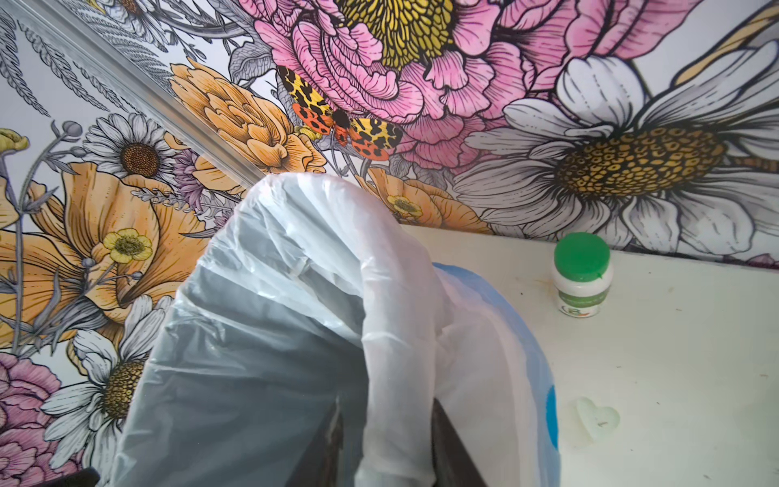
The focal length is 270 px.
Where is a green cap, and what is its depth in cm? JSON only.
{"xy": [582, 249], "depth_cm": 24.2}
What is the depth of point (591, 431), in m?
0.27
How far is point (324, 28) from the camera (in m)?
0.24
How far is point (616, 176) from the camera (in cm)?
24.5
